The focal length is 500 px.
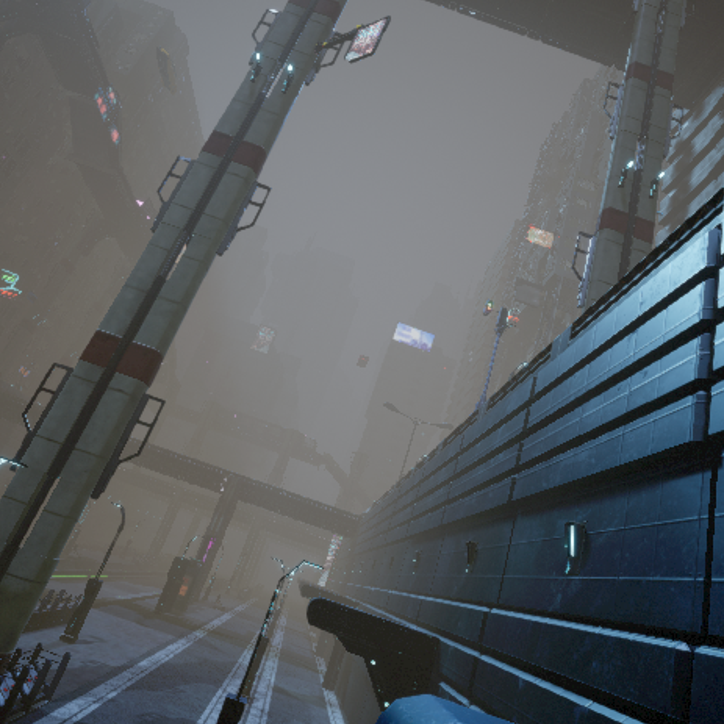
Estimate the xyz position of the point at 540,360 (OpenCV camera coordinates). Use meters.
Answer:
(5.26, 0.04, 14.78)

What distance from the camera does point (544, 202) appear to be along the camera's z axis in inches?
3231

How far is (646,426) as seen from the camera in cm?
744

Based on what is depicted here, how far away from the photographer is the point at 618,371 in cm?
890

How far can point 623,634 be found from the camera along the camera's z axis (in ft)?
20.5

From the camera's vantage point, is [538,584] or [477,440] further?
[477,440]

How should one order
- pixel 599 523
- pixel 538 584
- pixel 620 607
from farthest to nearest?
pixel 538 584 > pixel 599 523 > pixel 620 607

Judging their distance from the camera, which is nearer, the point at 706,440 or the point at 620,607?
the point at 706,440

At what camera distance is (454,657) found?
11446 millimetres

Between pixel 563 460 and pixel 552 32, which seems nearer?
pixel 563 460

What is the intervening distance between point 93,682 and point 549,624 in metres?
16.0

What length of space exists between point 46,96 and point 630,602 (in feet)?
244

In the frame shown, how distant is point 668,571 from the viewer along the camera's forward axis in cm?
614

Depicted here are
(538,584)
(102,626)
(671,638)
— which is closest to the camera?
(671,638)

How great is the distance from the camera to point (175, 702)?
16.7m

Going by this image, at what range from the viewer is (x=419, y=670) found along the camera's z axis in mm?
12474

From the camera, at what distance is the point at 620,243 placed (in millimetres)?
20014

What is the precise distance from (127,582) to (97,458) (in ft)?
156

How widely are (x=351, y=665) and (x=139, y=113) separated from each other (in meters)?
81.5

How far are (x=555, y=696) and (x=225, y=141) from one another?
64.9 ft

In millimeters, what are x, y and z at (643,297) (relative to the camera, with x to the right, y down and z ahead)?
(5019, -1087, 9028)

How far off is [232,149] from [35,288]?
6371cm

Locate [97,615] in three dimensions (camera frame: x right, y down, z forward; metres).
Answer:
(-14.49, 14.01, 26.44)
